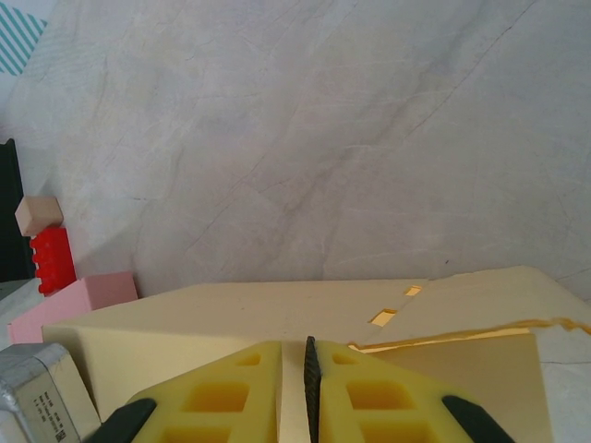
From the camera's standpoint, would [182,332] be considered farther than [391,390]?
Yes

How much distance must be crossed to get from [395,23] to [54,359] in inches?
8.60

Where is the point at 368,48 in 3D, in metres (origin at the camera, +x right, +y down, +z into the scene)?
(0.041, -0.093, 0.191)

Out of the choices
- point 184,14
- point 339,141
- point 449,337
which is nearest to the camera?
point 449,337

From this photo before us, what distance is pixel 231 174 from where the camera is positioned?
0.809ft

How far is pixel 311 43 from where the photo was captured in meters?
0.211

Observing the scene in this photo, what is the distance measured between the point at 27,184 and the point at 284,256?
1.241 feet

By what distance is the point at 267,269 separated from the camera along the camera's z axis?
230mm

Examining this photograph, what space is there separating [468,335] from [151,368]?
0.367 ft

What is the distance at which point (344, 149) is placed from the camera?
0.656 feet

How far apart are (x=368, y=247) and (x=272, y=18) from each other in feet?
0.507

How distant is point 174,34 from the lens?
0.279 meters

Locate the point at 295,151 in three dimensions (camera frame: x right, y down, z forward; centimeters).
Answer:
(0.3, -4.3, 21.8)

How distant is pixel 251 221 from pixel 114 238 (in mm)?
162

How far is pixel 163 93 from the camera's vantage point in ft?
0.938

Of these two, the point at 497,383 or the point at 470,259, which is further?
the point at 470,259

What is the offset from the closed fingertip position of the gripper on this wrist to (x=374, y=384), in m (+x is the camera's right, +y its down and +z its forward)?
(0.015, -0.004, -0.023)

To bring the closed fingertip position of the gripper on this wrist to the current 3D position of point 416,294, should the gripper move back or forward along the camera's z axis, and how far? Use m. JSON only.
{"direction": "forward", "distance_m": 0.055}

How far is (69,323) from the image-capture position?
165 mm

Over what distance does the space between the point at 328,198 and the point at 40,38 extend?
0.412 m

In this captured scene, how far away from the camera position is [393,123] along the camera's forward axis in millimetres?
185

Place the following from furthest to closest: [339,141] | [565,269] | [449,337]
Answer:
[339,141], [565,269], [449,337]

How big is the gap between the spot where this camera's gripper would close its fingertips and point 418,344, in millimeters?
34

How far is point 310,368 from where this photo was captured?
76mm

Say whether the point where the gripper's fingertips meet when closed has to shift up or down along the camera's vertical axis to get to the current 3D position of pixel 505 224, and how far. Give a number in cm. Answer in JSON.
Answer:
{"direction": "up", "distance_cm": 3.4}

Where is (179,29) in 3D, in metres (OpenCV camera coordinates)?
(-0.085, -0.148, 0.275)
